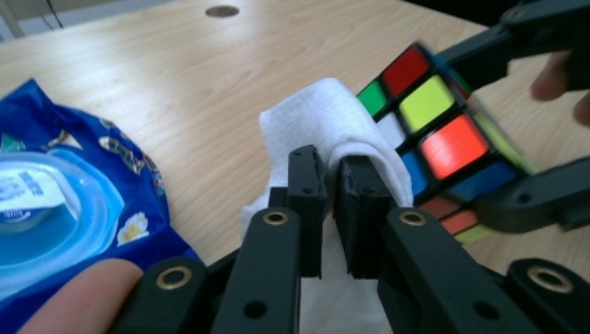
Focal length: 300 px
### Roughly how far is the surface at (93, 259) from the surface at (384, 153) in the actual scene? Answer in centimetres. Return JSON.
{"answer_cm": 13.8}

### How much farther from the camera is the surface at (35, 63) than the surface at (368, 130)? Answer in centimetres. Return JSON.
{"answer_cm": 22.5}

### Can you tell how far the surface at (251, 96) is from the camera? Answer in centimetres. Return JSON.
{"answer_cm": 29.1}

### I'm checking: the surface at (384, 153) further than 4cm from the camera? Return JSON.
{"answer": true}

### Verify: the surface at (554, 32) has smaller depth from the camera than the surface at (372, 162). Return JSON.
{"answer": false}

